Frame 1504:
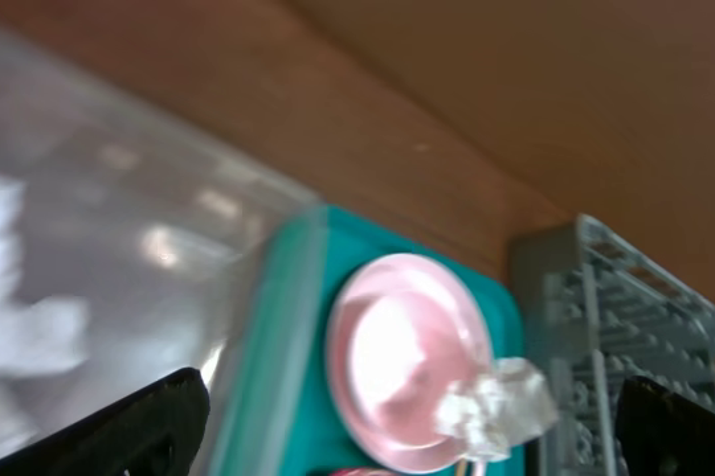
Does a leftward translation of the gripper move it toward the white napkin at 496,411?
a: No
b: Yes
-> a
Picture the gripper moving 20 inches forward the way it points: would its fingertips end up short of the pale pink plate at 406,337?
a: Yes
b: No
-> b
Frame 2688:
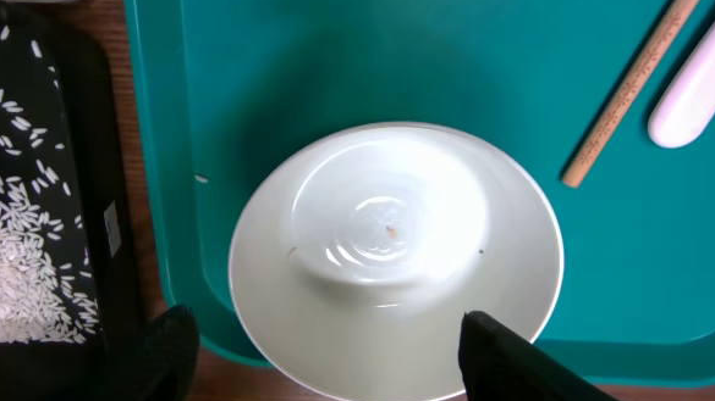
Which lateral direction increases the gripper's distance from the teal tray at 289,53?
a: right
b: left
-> a
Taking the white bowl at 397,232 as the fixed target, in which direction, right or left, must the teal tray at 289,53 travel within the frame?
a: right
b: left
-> a
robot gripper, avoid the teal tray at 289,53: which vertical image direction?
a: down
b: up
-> a
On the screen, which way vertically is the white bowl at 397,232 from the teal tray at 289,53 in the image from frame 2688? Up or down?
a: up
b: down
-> b
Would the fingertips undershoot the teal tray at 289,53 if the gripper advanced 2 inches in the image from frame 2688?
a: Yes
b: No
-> a
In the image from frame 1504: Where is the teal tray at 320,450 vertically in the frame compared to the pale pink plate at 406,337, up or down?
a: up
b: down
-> b
